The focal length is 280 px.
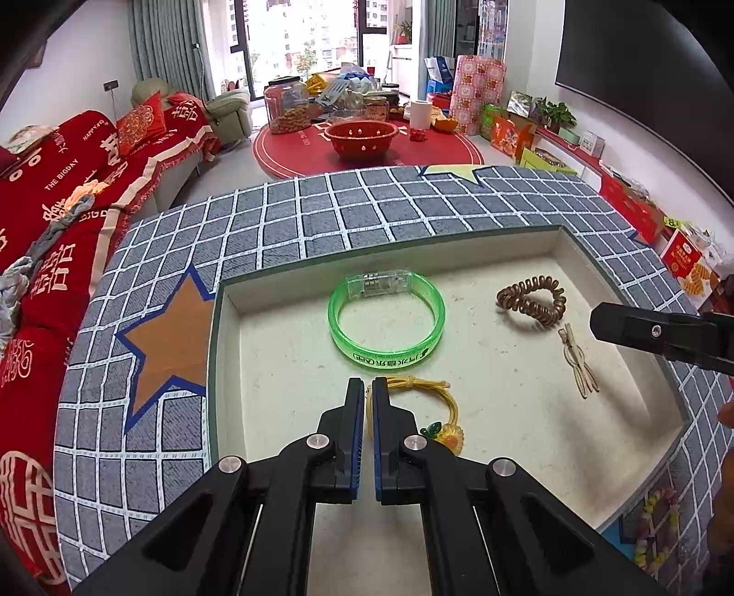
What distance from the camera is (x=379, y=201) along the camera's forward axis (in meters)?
0.284

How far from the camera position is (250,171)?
1.596 meters

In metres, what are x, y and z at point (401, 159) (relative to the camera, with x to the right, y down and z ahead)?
(0.077, -0.382, 0.626)

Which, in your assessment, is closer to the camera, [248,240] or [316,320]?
[316,320]

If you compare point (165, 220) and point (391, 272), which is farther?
point (165, 220)

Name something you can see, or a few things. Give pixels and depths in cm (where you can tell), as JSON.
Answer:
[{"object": "green bangle", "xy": [386, 321]}, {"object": "beige hair clip", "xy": [579, 361], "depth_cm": 16.1}, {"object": "round red table", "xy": [306, 157], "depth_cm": 65.5}, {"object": "red-covered sofa", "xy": [69, 183]}, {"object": "shallow cream tray", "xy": [285, 361], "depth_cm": 17.1}, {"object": "brown spiral hair tie", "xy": [531, 300]}]

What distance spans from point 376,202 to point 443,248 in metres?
0.120

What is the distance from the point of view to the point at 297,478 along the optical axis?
0.207 ft

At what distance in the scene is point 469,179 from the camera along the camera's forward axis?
0.328m

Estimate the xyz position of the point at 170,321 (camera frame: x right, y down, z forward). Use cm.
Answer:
(-16.6, 0.6, 19.3)

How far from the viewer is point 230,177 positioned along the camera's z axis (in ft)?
5.149

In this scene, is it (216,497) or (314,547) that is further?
(314,547)

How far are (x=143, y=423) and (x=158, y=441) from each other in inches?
0.81

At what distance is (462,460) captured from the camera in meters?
0.075

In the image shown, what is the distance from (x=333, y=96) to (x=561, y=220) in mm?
1018

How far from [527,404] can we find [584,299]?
0.421 ft

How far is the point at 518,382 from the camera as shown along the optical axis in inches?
6.17

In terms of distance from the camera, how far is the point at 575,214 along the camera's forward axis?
0.292 meters
